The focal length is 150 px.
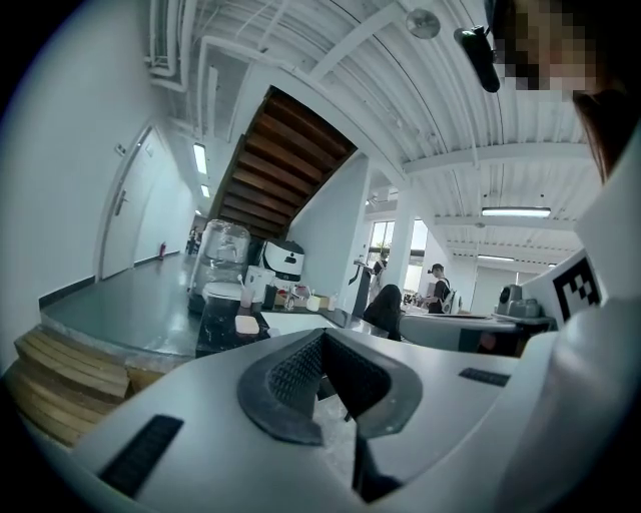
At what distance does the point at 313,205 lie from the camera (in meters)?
2.42

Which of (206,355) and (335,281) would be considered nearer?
(206,355)

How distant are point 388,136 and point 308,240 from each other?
1.79 m

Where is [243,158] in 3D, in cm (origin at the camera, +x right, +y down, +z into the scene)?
(-101.7, -123.3, 163.5)

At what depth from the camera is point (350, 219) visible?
1.73 metres

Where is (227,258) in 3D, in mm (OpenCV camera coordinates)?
(-1062, 45, 1534)

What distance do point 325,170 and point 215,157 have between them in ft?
8.39

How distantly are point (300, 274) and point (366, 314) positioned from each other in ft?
3.72

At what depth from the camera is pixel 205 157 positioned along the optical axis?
208.8 cm

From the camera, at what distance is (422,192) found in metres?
2.37

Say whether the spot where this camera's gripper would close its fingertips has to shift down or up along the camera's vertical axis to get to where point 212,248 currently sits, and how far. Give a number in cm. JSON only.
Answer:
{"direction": "up", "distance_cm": 10.8}

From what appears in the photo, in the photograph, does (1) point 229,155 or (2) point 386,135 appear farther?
(1) point 229,155

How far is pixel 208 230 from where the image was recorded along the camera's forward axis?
145.3 cm

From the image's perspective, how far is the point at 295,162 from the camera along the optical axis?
184.3cm

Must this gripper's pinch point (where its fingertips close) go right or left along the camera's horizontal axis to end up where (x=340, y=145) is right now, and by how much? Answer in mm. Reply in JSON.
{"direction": "right", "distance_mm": 217}

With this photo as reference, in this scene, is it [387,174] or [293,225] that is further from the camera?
[293,225]

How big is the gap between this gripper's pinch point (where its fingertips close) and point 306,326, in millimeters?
742

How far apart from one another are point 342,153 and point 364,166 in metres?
0.36

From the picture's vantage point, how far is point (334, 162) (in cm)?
194.2

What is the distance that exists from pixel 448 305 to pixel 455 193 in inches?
74.33

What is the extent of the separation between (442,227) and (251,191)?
4.51 meters

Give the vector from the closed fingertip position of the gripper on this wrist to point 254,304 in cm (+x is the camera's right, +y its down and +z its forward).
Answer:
(-41.5, 24.9, 73.1)

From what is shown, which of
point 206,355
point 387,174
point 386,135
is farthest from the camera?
point 387,174

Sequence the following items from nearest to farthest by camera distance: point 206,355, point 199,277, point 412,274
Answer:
point 206,355 < point 199,277 < point 412,274

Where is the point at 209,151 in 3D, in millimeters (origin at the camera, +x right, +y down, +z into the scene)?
(-2332, -2120, 2337)

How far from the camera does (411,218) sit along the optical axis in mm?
2032

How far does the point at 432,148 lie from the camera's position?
1434mm
